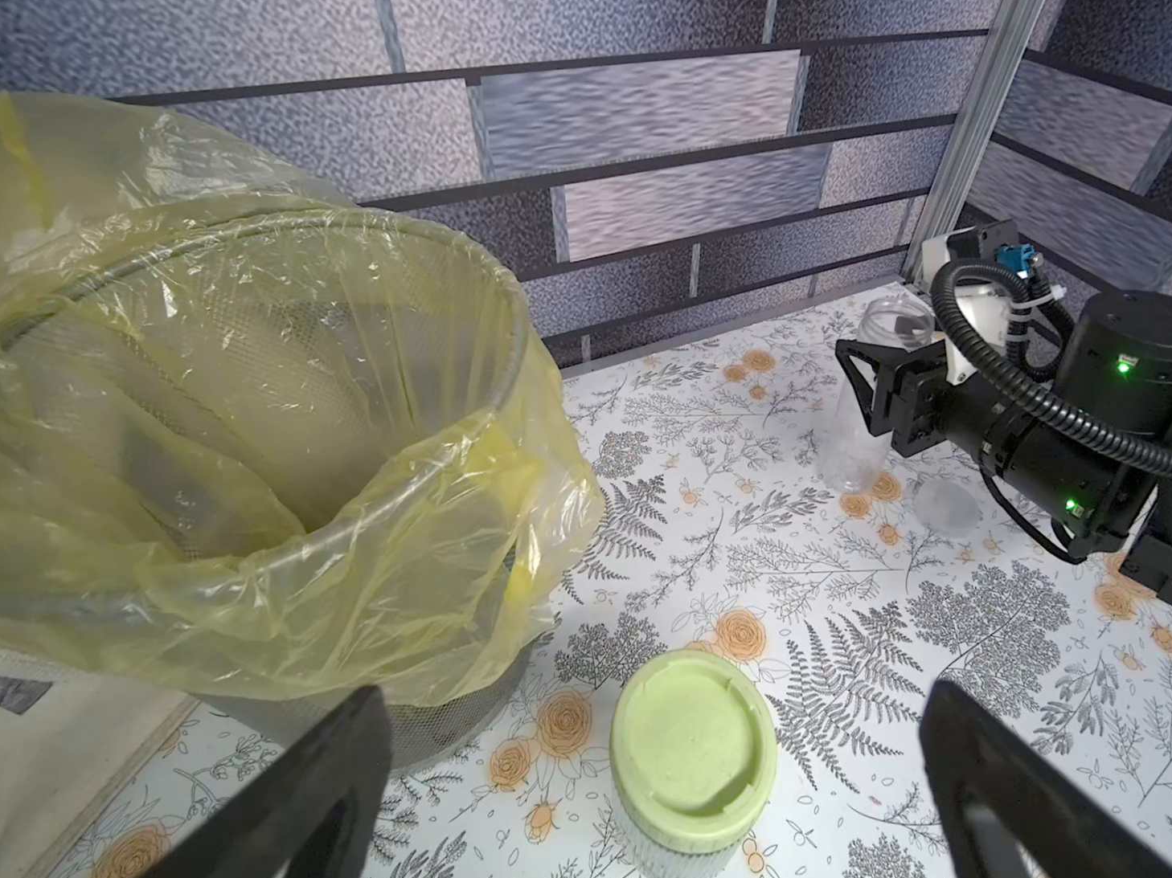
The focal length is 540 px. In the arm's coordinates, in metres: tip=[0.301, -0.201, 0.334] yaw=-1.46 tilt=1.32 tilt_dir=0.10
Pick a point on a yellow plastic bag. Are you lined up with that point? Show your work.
Yellow plastic bag: pixel (514, 317)
Where the gripper would land if lowered vertically: below the image
Gap right in the image ≈ -0.062 m
Gap up in the image ≈ 0.179 m
Image right, in the arm's axes = (cos(yaw), sin(yaw)) = (cos(-1.46), sin(-1.46)) = (0.111, -0.994)
Image up, in the arm's axes = (-sin(yaw), cos(yaw)) = (0.994, 0.111)
Move = gap right × image right + gap up × image up = -0.062 × (0.111, -0.994) + 0.179 × (0.994, 0.111) = (0.171, 0.081) m
Target = tip + move = (0.301, -0.201) + (0.171, 0.081) = (0.472, -0.120) m
Distance to move = √(0.171² + 0.081²) = 0.189 m
Lined up (within 0.02 m)? 0.189 ≥ 0.02, so no
